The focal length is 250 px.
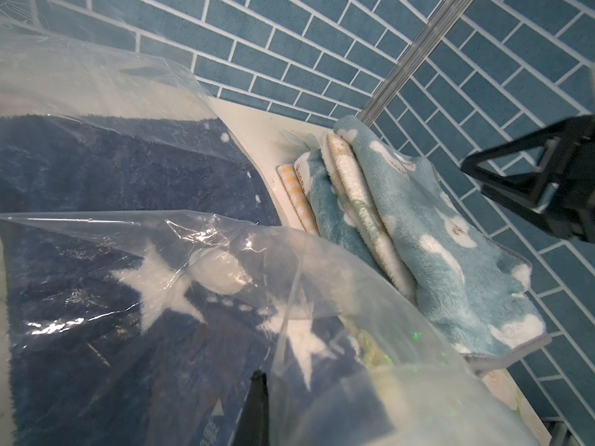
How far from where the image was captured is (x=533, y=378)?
515mm

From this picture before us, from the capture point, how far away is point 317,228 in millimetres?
381

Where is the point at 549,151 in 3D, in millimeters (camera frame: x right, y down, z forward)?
(193, -51, 221)

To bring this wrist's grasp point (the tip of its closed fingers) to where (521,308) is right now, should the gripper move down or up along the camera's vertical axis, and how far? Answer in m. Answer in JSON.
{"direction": "down", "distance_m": 0.031}

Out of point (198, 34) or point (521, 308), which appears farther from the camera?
point (198, 34)

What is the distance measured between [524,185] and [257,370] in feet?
0.830

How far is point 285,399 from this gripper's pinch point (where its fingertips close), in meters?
0.094

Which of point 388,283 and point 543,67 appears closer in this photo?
point 388,283

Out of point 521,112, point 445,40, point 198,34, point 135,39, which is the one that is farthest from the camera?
point 445,40

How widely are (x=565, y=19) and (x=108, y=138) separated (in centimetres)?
69.5

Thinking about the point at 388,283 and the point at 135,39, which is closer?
the point at 388,283

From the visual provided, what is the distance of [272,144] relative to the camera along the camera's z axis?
0.478 meters

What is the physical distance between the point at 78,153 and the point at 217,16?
0.343 metres

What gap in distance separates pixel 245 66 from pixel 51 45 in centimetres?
28.5

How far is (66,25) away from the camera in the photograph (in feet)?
1.023

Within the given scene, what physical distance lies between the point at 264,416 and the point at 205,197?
0.617 feet

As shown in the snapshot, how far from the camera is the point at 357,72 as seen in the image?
2.000 feet

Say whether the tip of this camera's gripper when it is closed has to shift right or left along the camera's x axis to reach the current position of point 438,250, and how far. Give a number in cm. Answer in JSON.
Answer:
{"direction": "right", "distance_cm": 15.6}

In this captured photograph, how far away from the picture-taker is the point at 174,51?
39.9 cm

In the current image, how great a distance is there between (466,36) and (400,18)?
140 millimetres

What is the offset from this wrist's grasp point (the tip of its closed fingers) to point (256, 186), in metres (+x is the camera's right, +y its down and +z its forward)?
(-0.036, -0.092, 0.181)

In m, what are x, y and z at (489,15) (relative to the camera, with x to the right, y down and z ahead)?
(0.362, -0.370, 0.545)

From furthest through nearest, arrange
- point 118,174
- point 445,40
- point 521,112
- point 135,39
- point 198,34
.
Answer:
1. point 445,40
2. point 521,112
3. point 198,34
4. point 135,39
5. point 118,174

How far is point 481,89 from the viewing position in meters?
0.559

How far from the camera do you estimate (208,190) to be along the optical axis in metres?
0.229

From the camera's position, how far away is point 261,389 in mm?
79

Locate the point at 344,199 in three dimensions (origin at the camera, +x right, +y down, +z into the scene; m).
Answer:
(0.060, -0.028, 0.346)
